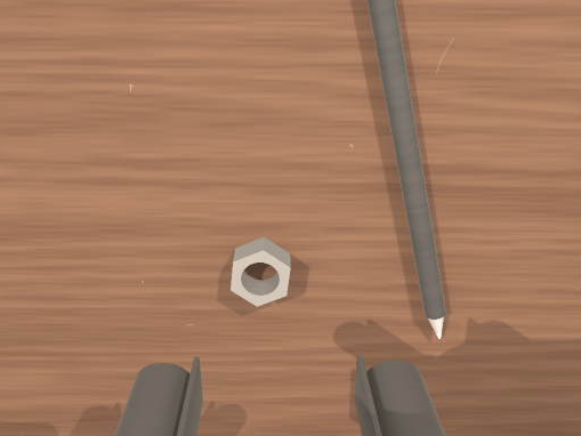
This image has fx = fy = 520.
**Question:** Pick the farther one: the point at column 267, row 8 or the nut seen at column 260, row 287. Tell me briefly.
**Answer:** The nut seen at column 260, row 287 is further away.

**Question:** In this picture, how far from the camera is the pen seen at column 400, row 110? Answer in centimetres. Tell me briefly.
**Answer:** Around 15.6 centimeters.

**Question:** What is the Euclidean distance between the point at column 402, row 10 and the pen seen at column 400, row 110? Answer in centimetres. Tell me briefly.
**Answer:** I get 2.8 centimeters.

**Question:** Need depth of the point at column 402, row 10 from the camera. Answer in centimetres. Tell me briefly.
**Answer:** Looks like 15.1 centimeters.

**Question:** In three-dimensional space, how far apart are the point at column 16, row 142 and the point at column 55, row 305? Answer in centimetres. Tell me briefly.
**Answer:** About 6.2 centimeters, straight-line.

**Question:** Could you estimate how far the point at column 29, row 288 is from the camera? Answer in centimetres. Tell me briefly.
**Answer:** Estimated at 18.7 centimeters.

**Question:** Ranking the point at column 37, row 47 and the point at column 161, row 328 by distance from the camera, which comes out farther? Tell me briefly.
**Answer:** The point at column 161, row 328 is farther.

